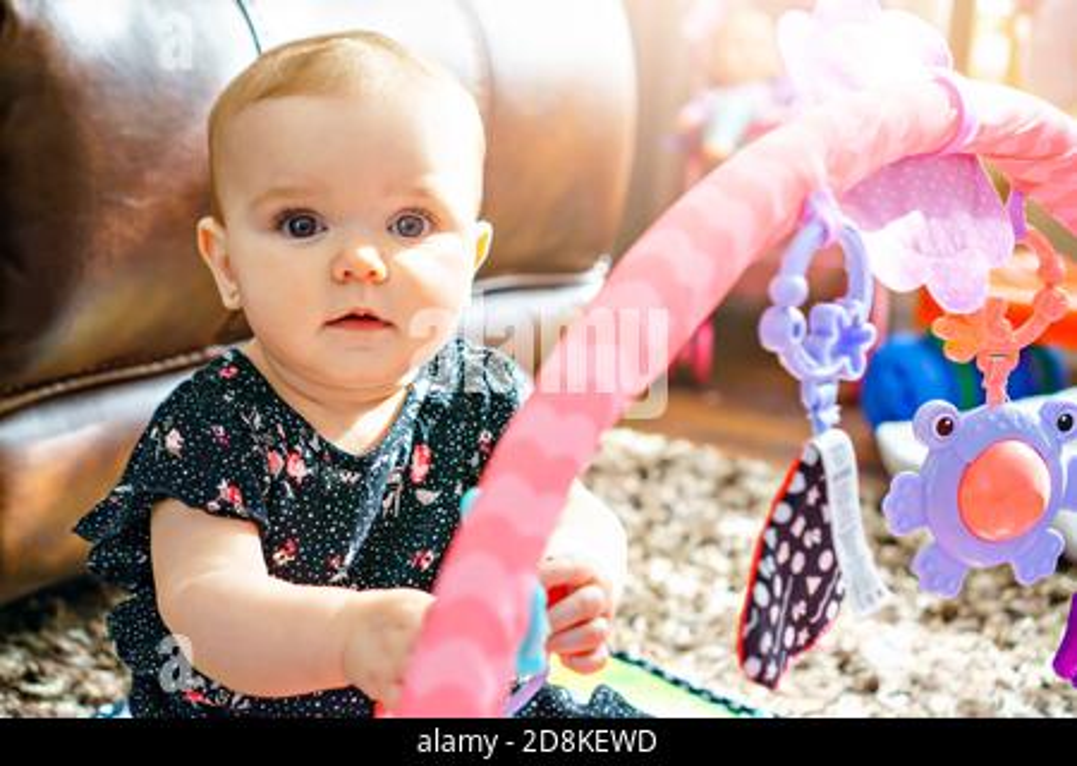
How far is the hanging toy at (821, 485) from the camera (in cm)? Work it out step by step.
Edge pixels: (815, 193), (781, 679)
Real size ≈ 20.7 cm
Apparent size = √((815 − 781)² + (679 − 193)²) = 487 px
Focal length ≈ 1540 px
Depth = focal length × real size / apparent size = 1540 × 20.7 / 487 = 65.5 cm
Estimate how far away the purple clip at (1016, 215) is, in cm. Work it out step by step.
Edge pixels: (1014, 190), (1018, 240)
Real size ≈ 2.6 cm
Apparent size = √((1018 − 1014)² + (240 − 190)²) = 50 px
Depth = focal length × real size / apparent size = 1540 × 2.6 / 50 = 80.1 cm
